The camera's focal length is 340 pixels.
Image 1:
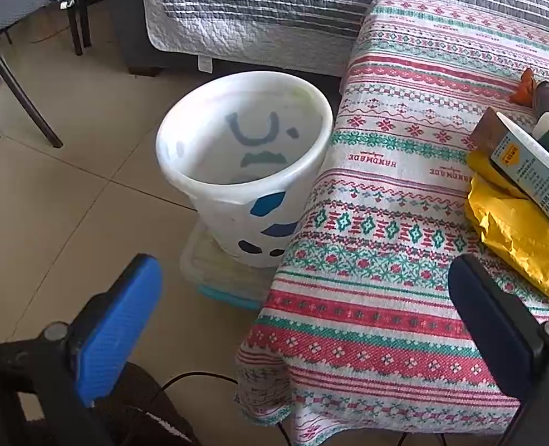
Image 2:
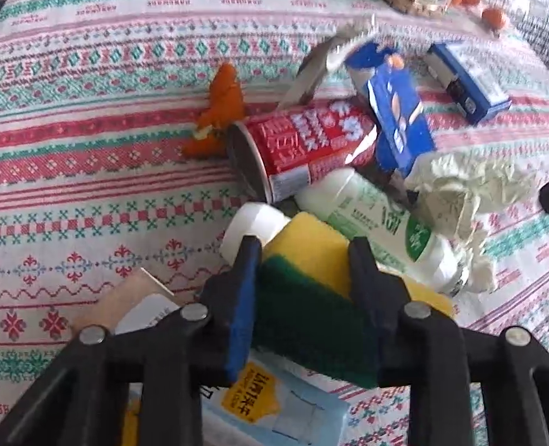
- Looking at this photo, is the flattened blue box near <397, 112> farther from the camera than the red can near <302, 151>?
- Yep.
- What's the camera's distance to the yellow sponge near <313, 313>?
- The yellow sponge near <313, 313> sits about 11.1 cm away.
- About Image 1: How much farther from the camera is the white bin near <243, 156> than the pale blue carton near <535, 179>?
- 27.5 cm more distance.
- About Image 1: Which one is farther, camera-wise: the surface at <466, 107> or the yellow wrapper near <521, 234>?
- The more distant is the surface at <466, 107>.
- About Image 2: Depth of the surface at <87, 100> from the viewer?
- It's roughly 20.4 cm from the lens.
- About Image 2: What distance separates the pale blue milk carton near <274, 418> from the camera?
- Around 12.4 cm.
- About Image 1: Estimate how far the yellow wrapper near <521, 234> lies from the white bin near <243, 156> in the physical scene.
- Somewhere around 37.2 cm.
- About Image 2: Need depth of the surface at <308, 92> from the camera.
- Roughly 18.8 cm from the viewpoint.
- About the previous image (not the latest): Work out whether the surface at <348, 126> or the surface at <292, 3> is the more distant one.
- I'd go with the surface at <292, 3>.
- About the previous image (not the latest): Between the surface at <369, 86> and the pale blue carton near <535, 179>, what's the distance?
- 20.0 cm
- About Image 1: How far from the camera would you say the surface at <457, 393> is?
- Maybe 17.0 cm.
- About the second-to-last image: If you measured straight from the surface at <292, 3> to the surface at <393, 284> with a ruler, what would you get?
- About 59.5 cm.
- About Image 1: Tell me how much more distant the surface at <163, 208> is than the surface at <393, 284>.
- The surface at <163, 208> sits 46.1 cm further back.
